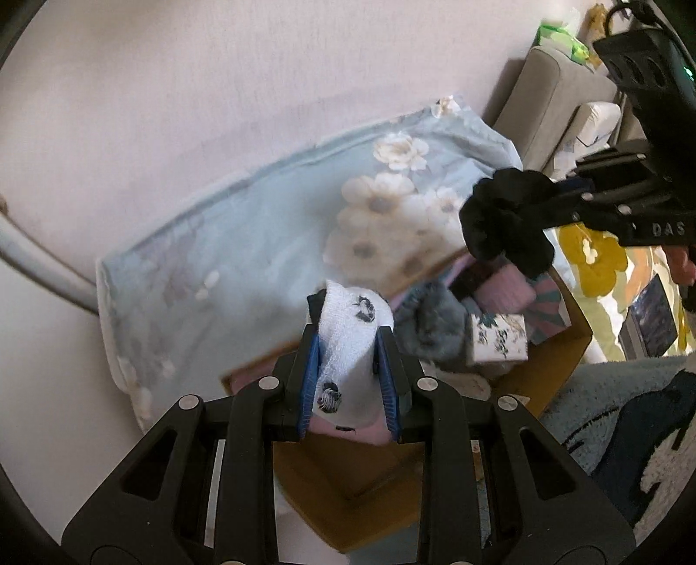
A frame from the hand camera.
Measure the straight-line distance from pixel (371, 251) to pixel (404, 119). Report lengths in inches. 10.0 inches
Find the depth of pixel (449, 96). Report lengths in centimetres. 40.3 centimetres
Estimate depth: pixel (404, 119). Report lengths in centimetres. 39.5 centimetres
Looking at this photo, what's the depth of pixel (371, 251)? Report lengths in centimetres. 33.3 centimetres
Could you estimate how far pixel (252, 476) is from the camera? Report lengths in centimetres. 4.4 centimetres
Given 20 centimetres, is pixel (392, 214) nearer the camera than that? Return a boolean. false
